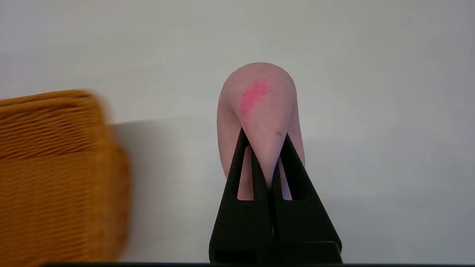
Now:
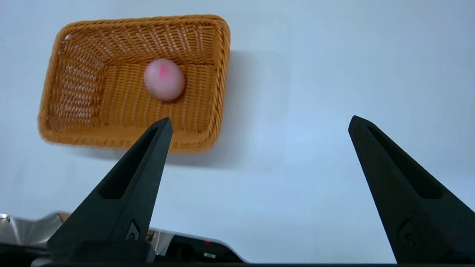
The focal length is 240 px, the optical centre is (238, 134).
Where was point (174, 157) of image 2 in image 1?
out of view
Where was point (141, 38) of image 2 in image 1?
out of view
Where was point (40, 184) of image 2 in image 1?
out of view
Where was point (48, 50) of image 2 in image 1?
out of view
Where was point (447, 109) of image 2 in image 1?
[461, 167]
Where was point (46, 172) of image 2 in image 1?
out of view
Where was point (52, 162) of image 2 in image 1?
out of view
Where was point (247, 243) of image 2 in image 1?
out of view
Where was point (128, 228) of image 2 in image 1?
on the gripper
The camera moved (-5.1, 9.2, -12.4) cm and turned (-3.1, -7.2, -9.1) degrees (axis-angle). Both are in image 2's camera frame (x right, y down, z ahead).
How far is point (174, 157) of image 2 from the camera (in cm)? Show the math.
In image 1: out of view, so can't triangulate
Depth ≈ 40.3 cm
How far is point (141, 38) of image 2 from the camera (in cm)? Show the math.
In image 1: out of view, so can't triangulate
Depth ≈ 39.2 cm
